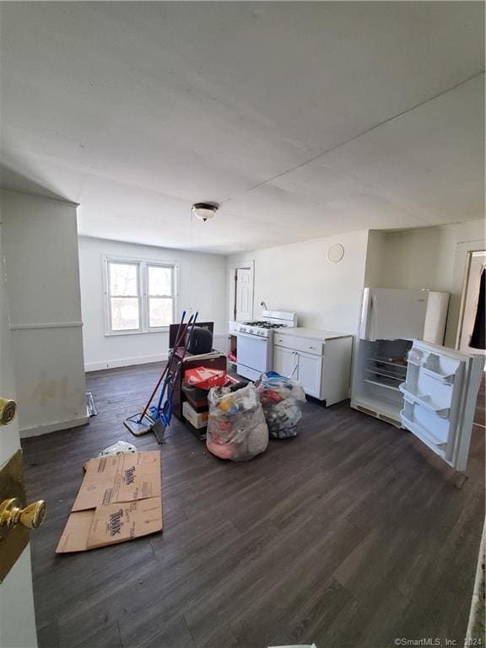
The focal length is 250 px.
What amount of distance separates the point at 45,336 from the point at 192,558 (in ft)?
7.54

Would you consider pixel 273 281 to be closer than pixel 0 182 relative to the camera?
No

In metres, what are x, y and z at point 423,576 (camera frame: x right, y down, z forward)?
(0.95, 1.33, 1.32)

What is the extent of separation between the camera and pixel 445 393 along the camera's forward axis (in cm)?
206

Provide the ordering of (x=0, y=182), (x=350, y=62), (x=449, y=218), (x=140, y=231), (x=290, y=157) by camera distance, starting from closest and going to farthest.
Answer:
(x=350, y=62), (x=290, y=157), (x=0, y=182), (x=449, y=218), (x=140, y=231)

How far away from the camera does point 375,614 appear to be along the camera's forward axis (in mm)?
1155

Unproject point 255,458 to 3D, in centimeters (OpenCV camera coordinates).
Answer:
(11, 118, 221)

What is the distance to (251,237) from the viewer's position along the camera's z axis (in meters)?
3.84

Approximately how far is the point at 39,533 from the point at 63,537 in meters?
0.16

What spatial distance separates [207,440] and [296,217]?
247 cm

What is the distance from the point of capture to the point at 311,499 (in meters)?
1.79

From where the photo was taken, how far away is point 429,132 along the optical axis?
1.28m

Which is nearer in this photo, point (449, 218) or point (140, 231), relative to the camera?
point (449, 218)

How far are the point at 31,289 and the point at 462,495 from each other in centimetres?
398

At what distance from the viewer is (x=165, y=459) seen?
216 centimetres

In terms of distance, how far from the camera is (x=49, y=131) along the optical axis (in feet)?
4.51

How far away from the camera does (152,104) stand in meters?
1.14

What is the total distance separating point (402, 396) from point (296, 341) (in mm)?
1449

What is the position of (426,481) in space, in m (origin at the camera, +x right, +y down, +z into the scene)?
(1.46, 1.25, 1.99)

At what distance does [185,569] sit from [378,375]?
295 cm

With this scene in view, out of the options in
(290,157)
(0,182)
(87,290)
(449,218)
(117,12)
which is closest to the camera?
(117,12)

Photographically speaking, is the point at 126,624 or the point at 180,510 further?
the point at 180,510

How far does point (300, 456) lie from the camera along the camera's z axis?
2.24 metres
